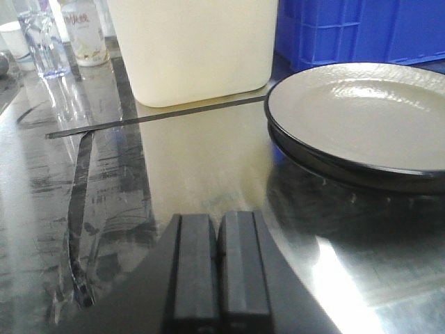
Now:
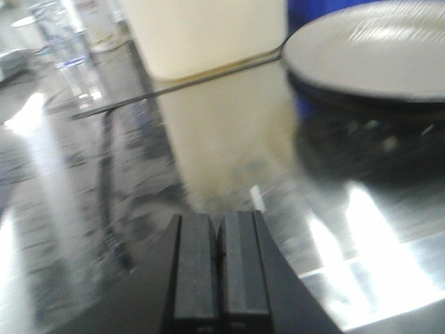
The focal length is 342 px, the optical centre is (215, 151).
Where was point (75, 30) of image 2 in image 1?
[61, 41]
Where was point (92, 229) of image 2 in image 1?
[56, 265]
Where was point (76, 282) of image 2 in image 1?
[35, 321]
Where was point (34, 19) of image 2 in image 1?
[21, 26]
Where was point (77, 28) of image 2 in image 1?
[64, 39]
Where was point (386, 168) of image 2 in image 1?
[352, 227]
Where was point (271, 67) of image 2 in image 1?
[254, 107]
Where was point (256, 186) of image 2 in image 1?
hidden
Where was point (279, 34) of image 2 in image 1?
[265, 75]
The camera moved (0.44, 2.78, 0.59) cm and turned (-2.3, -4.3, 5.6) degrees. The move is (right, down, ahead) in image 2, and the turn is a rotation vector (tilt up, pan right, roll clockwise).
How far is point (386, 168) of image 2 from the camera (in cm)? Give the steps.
In image 1: (352, 227)
Lens distortion: small
With the camera's turn undone = (352, 227) rotated by (2.3, 4.3, -5.6) degrees = (388, 200)
Disparity in y = 200 - 168 = 32 px
Pixels from centre = 200 - 151 = 49 px
Depth = (focal length * move down - pixels from centre * move ahead) / disparity = (342 * 2.78 - 49 * 0.59) / 32 = (950.76 - 28.91) / 32 = 921.85 / 32 = 28.8 cm
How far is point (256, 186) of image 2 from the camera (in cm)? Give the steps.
In image 1: hidden, so can't triangulate
Depth by eye ≈ 30.2 cm
